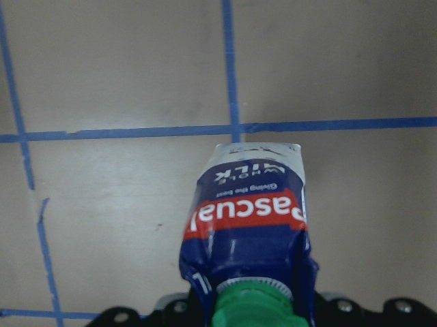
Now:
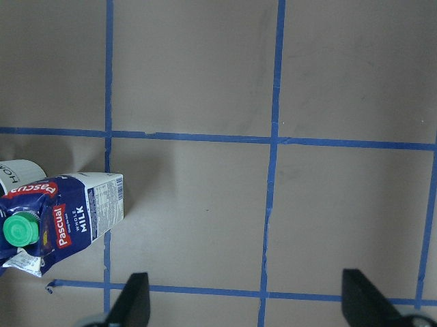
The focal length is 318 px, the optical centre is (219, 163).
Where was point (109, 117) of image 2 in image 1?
[20, 116]
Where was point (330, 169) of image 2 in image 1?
[316, 161]
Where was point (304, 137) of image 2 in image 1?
[276, 121]
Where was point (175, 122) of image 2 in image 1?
[102, 116]
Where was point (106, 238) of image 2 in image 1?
[47, 262]
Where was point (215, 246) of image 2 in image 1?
[175, 266]
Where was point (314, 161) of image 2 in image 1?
hidden
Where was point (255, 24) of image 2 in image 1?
out of view
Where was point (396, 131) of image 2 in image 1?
[409, 100]
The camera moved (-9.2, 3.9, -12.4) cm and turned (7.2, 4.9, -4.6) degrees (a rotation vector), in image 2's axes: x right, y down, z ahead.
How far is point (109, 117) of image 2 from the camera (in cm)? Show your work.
Match in image 1: (20, 116)
Lens distortion: small
With the camera's turn undone = (20, 116) rotated by (-7.2, -4.9, 4.6) degrees = (-14, 137)
Disparity in x = -14 − 109 = -123 px
Pixels from centre = -14 − 219 = -233 px
Depth = (focal length × move right − pixels from centre × move ahead) / disparity = (318 × (-9.2) − (-233) × (-12.4)) / (-123) = (-2925.6 − 2889.2) / (-123) = -5814.8 / (-123) = 47.3 cm
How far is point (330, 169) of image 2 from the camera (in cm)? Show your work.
Match in image 1: (316, 161)
Lens distortion: small
With the camera's turn undone = (316, 161) rotated by (-7.2, -4.9, 4.6) degrees = (286, 207)
Disparity in x = 286 − 330 = -44 px
Pixels from centre = 286 − 219 = 67 px
Depth = (focal length × move right − pixels from centre × move ahead) / disparity = (318 × (-9.2) − 67 × (-12.4)) / (-44) = (-2925.6 − (-830.8)) / (-44) = -2094.8 / (-44) = 47.6 cm
